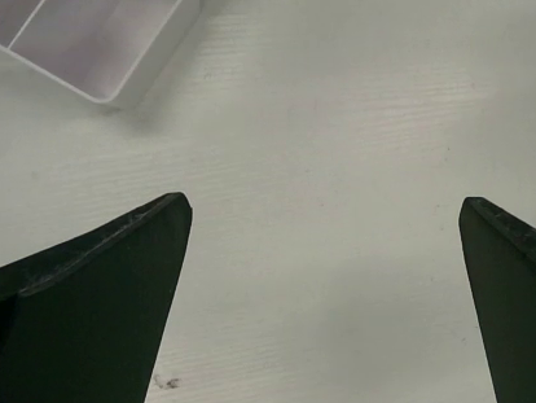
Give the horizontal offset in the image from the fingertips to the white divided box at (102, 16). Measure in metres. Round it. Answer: My estimate is 0.15 metres to the left.
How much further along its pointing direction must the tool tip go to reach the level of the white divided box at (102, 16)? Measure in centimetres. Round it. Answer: Around 18 centimetres to go.
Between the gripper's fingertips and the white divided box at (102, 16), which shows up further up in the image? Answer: The white divided box at (102, 16) is further up in the image.
